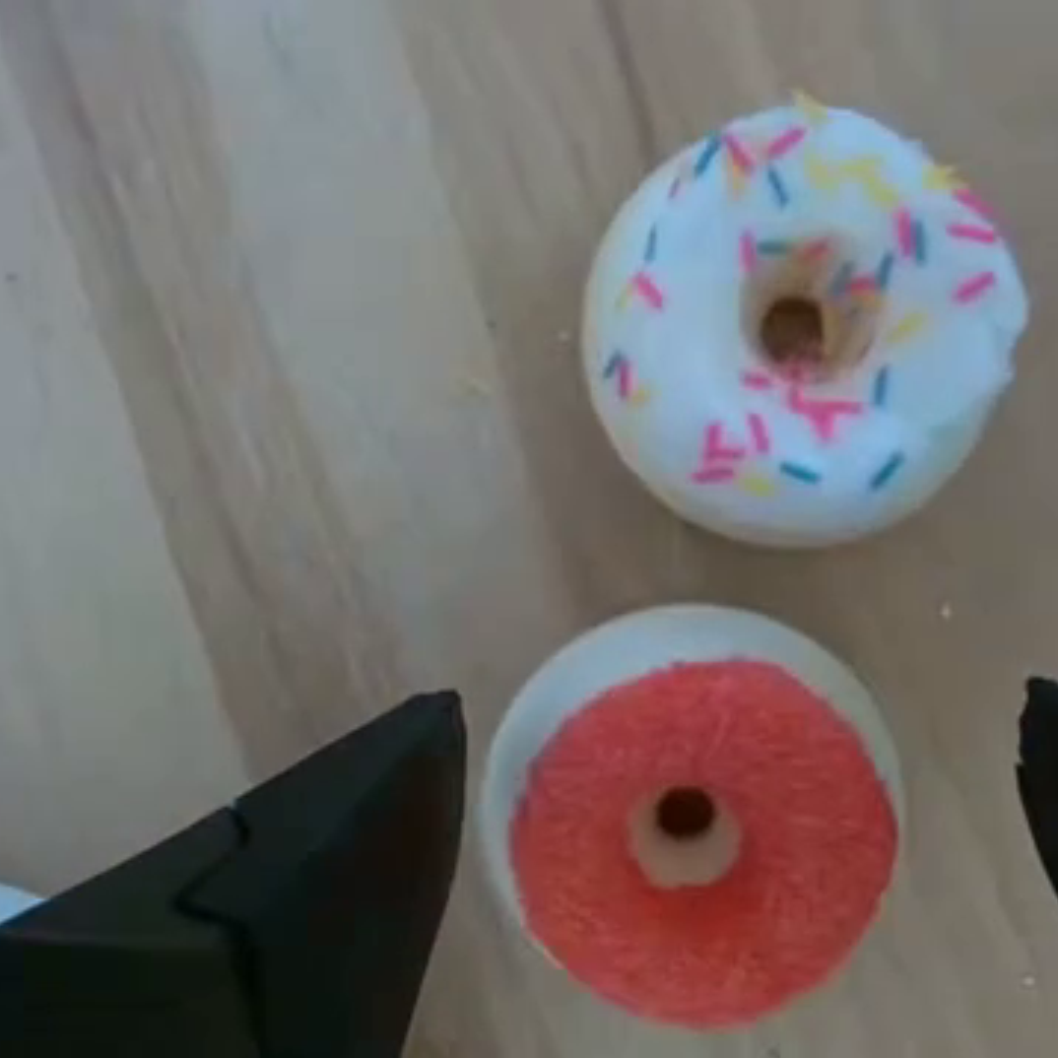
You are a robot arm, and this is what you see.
In this shot, the vertical image direction of the red mini donut at column 701, row 956 with respect to the whitish mini donut at column 805, row 294 is down.
To be in the horizontal centre of the wrist-camera image, the red mini donut at column 701, row 956 would need to be nudged to the left.
Answer: to be horizontally centred in the photo, the whitish mini donut at column 805, row 294 moves left.
